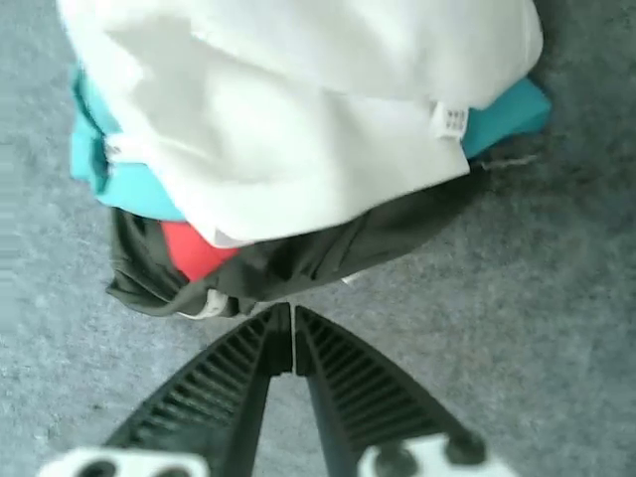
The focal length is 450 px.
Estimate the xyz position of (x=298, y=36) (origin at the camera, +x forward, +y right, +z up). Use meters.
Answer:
(0.090, -0.004, 0.041)

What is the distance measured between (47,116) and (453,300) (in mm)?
270

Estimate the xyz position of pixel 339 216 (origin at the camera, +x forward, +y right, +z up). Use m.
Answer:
(0.124, 0.006, 0.007)

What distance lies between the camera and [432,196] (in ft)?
0.667

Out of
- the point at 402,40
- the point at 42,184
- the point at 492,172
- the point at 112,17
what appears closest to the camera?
the point at 112,17

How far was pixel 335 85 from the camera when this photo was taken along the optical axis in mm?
102

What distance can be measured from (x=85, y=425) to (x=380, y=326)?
207 millimetres

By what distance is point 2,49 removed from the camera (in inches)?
11.59

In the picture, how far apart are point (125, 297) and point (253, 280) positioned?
0.342 feet

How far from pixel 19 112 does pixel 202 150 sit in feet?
0.805

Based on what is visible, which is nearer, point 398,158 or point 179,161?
point 179,161

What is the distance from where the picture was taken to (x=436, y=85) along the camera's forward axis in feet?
0.395

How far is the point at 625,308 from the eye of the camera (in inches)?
7.70

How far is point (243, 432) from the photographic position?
0.089m

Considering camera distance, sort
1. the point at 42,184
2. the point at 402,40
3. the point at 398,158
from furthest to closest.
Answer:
the point at 42,184
the point at 398,158
the point at 402,40

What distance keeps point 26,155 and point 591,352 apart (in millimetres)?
342

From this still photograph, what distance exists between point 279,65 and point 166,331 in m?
0.215

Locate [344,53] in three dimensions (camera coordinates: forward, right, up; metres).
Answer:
(0.098, 0.006, 0.041)

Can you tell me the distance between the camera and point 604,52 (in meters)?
0.191

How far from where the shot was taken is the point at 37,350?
0.301 meters

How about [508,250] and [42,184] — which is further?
[42,184]

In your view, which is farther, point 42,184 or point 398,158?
point 42,184

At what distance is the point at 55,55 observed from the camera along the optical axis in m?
0.281
